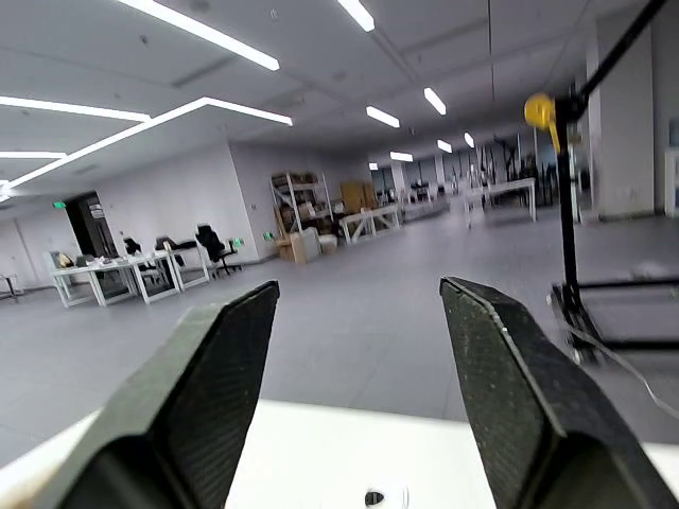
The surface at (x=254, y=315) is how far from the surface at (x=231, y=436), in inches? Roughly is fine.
~1 in
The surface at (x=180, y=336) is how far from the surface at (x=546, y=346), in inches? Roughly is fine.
~3 in
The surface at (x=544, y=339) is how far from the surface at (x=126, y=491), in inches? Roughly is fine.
~3 in
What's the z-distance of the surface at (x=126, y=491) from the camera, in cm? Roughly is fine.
~5 cm
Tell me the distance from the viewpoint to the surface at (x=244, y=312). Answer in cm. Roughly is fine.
~8 cm
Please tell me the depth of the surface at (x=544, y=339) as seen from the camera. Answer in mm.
~62 mm
